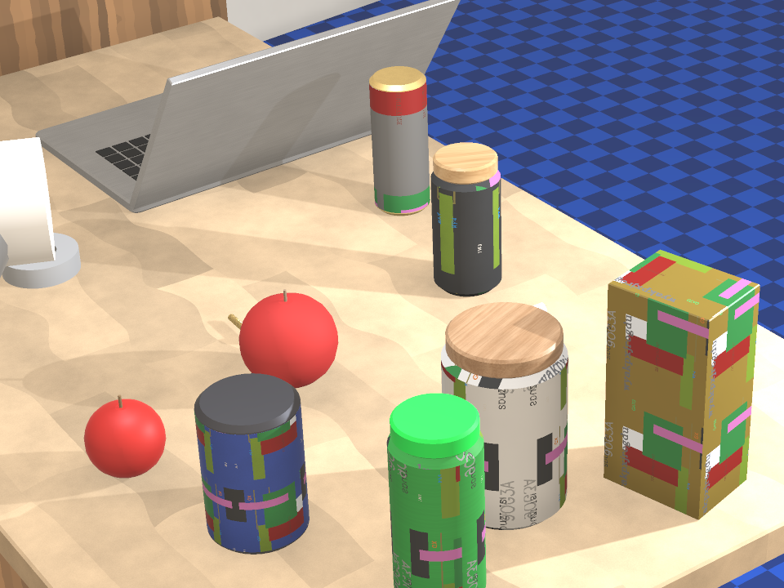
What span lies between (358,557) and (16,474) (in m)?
0.287

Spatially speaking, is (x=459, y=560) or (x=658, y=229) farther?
(x=658, y=229)

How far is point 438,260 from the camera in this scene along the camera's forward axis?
160.4 cm

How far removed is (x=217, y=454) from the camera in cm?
126.7

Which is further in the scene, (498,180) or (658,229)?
(658,229)

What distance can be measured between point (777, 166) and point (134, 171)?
7.265 feet

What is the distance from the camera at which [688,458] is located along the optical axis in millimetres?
1303

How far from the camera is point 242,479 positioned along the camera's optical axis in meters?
1.271

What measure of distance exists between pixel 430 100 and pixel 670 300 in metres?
2.903

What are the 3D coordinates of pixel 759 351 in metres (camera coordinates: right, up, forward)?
(0.302, -0.047, 1.515)

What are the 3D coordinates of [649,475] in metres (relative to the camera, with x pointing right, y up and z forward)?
(0.187, -0.132, 1.336)

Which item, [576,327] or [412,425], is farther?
[576,327]

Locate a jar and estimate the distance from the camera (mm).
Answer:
(466, 219), 1567 mm

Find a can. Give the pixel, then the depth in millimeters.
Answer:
(252, 463), 1264 millimeters

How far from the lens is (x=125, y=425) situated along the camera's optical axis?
1.364 meters

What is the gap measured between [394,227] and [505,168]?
2.107m

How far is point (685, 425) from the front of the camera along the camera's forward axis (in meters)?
1.292

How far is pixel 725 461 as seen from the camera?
1.324 metres

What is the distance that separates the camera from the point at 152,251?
5.603ft
